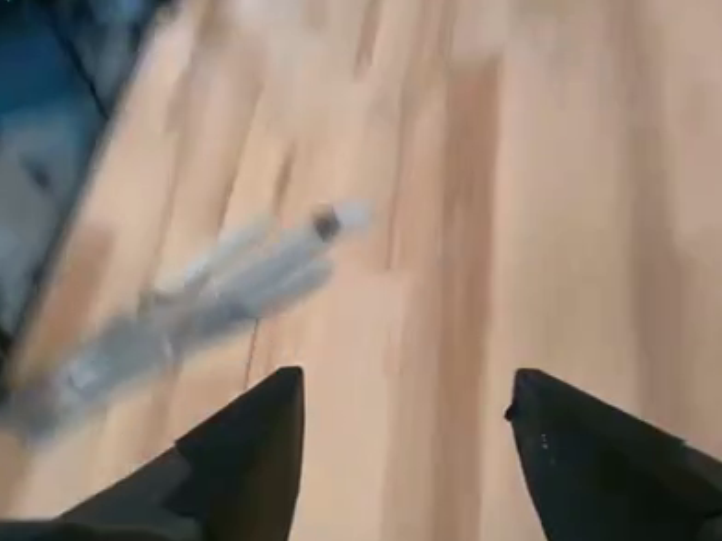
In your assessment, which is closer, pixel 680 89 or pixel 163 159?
pixel 680 89

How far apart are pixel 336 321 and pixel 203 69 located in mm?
238

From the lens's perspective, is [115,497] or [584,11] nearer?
[115,497]

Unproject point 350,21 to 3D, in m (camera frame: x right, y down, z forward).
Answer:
(-0.007, -0.168, 0.411)

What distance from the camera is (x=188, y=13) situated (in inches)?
18.63

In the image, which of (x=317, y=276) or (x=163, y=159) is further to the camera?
(x=163, y=159)

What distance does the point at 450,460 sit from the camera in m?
0.252

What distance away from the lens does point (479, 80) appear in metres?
0.350

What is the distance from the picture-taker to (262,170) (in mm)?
368

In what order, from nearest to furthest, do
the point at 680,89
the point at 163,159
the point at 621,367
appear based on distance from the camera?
the point at 621,367 < the point at 680,89 < the point at 163,159

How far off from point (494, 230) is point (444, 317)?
0.052 meters

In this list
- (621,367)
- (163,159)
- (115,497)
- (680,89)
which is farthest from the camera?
(163,159)

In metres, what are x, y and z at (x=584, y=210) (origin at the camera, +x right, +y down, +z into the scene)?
(0.107, -0.029, 0.289)

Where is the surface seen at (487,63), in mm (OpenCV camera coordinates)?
(73, -120, 354)

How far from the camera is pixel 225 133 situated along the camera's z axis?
39.4 cm

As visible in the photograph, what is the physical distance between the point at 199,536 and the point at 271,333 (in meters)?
0.258

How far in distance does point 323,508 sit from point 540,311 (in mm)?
131

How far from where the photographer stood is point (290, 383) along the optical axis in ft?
0.311

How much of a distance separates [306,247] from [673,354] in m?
0.185

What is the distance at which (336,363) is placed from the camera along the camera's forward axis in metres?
0.290

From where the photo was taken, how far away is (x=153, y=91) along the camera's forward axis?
44.0 centimetres

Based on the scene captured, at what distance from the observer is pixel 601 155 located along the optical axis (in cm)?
30.1
